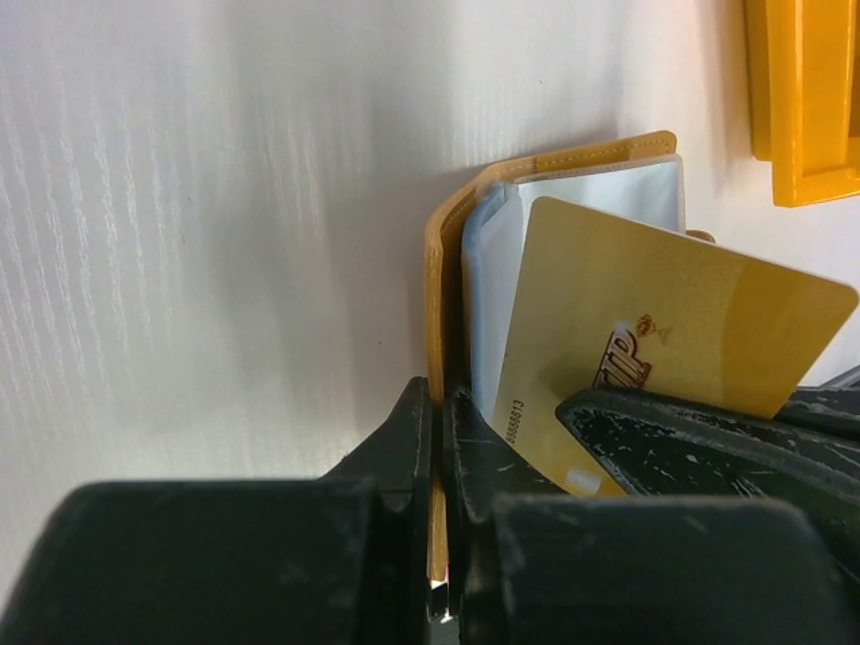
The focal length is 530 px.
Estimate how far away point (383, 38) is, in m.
0.143
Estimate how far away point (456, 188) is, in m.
0.170
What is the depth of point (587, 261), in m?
0.106
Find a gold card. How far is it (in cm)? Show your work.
Pixel: (625, 303)
Edges: (509, 330), (780, 407)
Size in the image = √((780 − 509)² + (407 − 330)²) = 282 px
True size ≈ 5.5 cm
Distance from the camera = focal length × true size / size in the image = 530 × 5.5 / 282 = 10.3 cm
